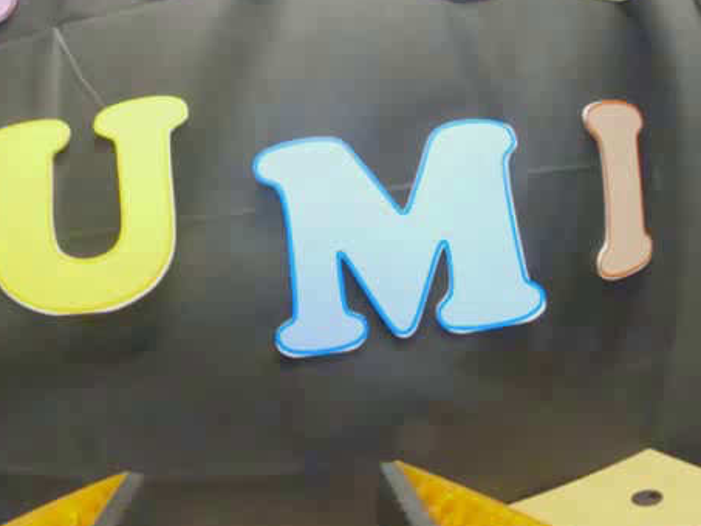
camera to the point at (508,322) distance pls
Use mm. 736 millimetres.
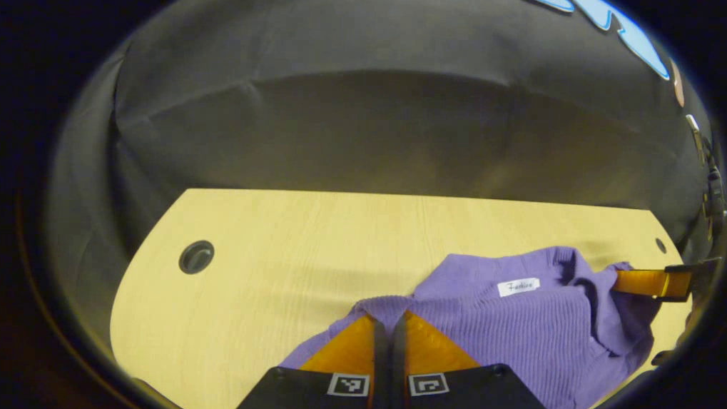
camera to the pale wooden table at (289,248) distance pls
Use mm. 255 millimetres.
